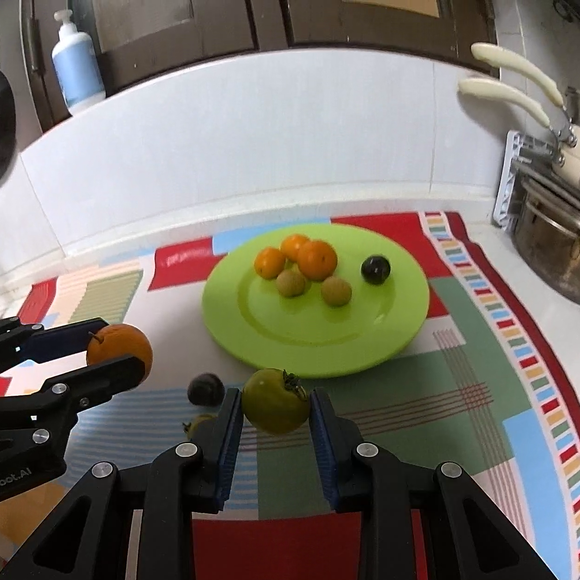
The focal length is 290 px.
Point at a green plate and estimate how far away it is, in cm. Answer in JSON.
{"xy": [300, 336], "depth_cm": 24.3}
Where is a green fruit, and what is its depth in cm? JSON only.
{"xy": [275, 401], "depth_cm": 10.4}
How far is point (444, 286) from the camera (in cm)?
26.8
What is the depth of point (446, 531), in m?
0.044
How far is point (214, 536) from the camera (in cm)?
14.0
